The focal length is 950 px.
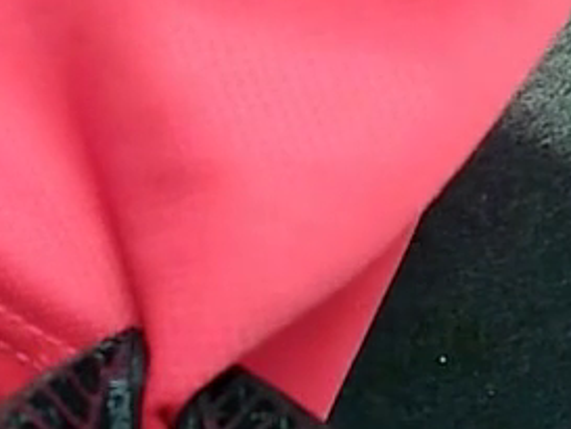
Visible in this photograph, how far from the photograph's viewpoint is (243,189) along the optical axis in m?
0.132

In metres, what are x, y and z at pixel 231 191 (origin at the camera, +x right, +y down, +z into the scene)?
(-0.008, -0.003, 0.132)

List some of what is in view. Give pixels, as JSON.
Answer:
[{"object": "red shirt", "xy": [118, 78]}]

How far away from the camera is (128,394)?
121 mm

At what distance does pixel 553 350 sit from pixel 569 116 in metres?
0.046

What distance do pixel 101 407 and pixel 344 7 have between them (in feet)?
0.216

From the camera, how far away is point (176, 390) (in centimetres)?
12.5

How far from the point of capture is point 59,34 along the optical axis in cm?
14.0

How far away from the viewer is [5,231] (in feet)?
0.452

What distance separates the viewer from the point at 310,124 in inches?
5.30

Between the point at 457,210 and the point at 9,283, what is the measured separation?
0.291ft

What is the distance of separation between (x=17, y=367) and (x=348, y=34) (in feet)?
0.233

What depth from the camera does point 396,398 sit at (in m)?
0.187

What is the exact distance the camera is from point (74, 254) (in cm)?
14.0

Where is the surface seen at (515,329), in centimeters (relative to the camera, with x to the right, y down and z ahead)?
(4.4, 2.2, 19.1)
